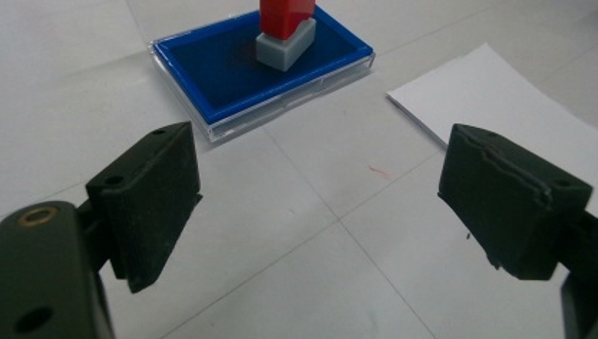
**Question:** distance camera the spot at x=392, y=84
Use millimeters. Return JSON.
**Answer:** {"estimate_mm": 231}

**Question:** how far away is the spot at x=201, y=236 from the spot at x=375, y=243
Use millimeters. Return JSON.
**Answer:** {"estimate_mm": 88}

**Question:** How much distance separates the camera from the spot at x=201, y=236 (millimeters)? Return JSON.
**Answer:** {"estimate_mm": 153}

